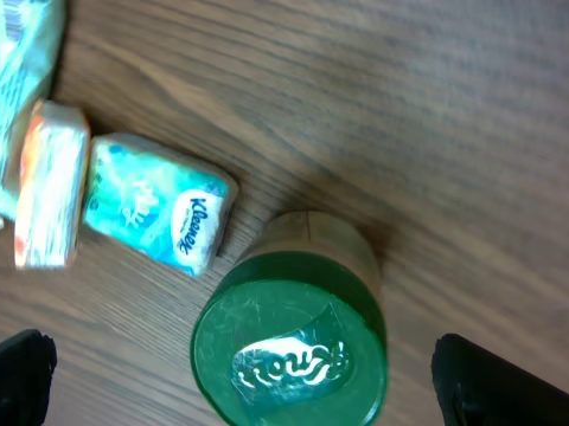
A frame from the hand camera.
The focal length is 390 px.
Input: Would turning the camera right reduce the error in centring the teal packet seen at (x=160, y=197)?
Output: no
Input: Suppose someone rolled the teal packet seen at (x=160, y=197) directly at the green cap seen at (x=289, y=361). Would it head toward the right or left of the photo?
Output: right
